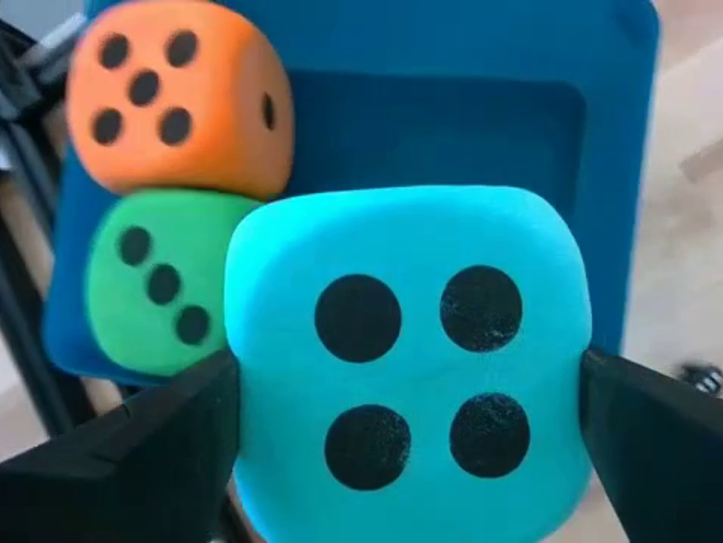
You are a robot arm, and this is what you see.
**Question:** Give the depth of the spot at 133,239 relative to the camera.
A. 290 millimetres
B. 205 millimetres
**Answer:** B

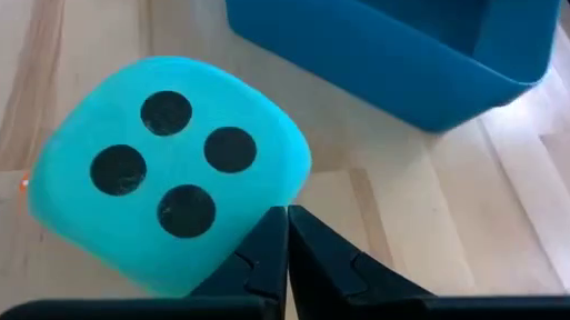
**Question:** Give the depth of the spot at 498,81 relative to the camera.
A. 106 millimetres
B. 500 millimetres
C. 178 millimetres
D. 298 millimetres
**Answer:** C

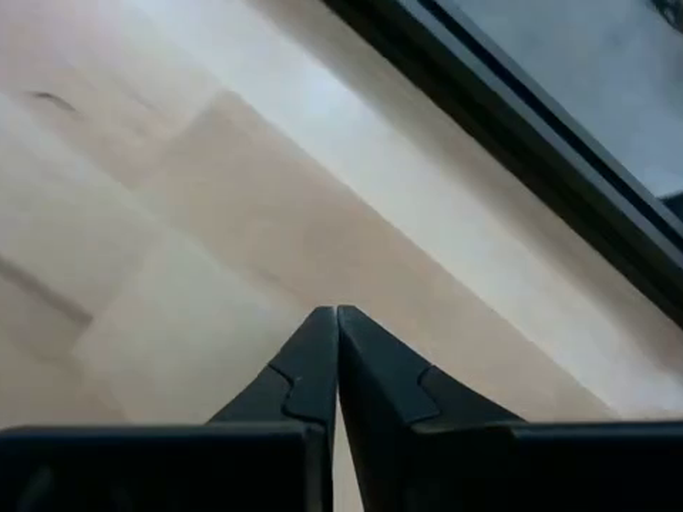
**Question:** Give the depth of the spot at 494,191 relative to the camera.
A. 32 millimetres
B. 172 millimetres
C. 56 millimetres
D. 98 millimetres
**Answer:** B

